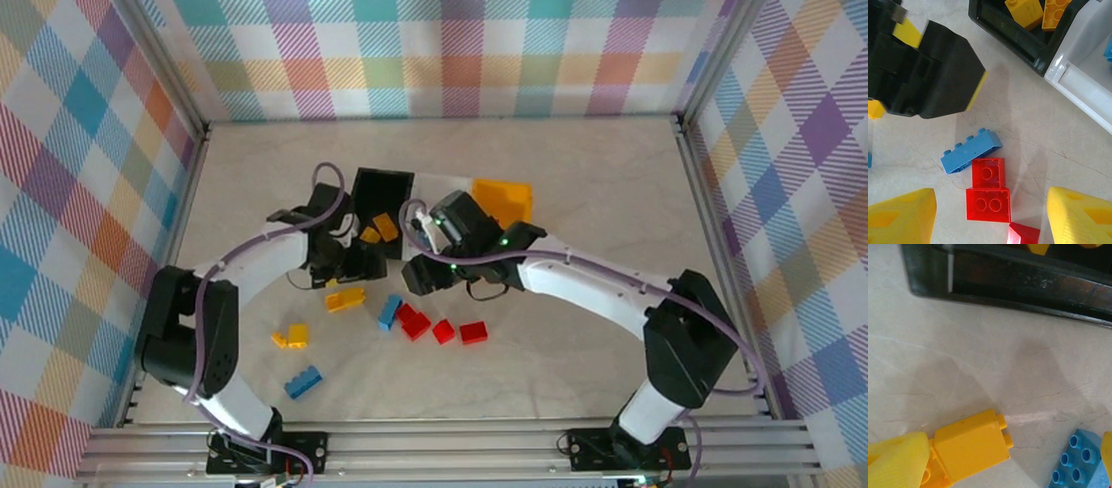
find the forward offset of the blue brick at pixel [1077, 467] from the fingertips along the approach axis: 1.0 inches
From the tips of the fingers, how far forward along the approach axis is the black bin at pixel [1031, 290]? 0.7 inches
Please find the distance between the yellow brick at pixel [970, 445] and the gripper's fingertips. 1.5 inches
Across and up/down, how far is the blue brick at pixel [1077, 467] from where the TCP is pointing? right by 1.8 inches / down by 2.1 inches
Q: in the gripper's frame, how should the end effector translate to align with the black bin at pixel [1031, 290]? right by 0.3 inches / up by 2.6 inches
